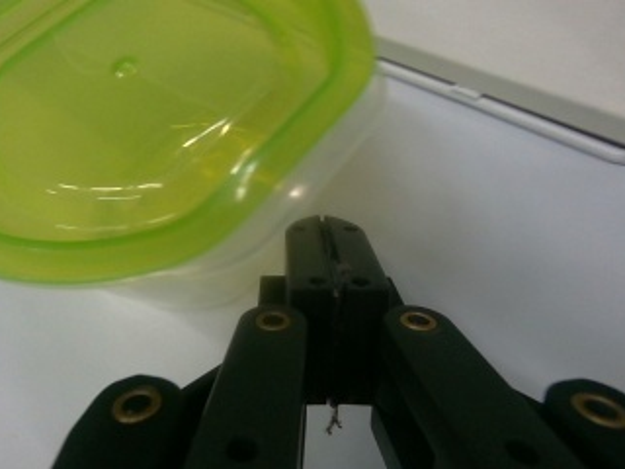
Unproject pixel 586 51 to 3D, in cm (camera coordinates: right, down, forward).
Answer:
(8.9, -6.0, 14.6)

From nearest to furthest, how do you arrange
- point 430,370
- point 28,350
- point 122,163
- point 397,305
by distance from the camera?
1. point 430,370
2. point 397,305
3. point 28,350
4. point 122,163

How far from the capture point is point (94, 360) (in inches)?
4.71

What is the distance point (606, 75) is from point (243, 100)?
12.0 centimetres

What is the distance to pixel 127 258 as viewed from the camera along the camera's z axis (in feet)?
0.383

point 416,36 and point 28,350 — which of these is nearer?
point 28,350

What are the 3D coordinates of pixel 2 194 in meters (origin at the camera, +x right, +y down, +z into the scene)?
(-0.107, -0.014, 0.138)

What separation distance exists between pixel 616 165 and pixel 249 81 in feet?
0.422

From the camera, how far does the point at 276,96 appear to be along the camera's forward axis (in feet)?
0.526

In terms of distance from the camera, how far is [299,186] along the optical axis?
0.435 feet

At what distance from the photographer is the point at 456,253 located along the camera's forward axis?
0.425 feet

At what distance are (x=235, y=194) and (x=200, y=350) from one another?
0.151 feet

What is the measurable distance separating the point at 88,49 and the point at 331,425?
18.2 centimetres

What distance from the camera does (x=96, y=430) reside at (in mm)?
51

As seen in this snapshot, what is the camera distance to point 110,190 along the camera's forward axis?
134 mm

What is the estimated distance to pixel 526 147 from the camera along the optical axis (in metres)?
0.147

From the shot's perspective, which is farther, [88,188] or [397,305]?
[88,188]

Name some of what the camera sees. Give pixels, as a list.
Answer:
- clear wall [237,268]
